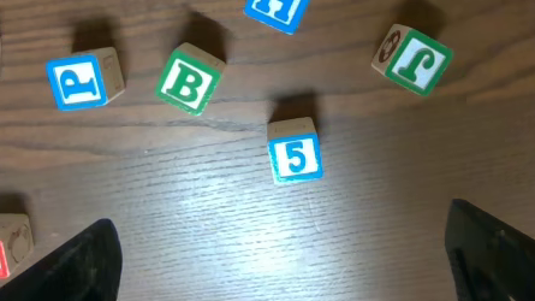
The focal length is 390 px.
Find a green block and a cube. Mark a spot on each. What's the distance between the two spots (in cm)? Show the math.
Green block: pixel (190, 81), depth ≈ 22.1 cm
Cube: pixel (85, 77), depth ≈ 21.9 cm
Difference across the image ≈ 5.9 cm
Depth difference = 22.1 - 21.9 = 0.2 cm
Distance = √(difference across the image² + depth difference²) = √(5.9² + 0.2²) = 5.9 cm
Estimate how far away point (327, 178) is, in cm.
27.2
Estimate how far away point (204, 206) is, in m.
0.276
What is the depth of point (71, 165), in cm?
26.7
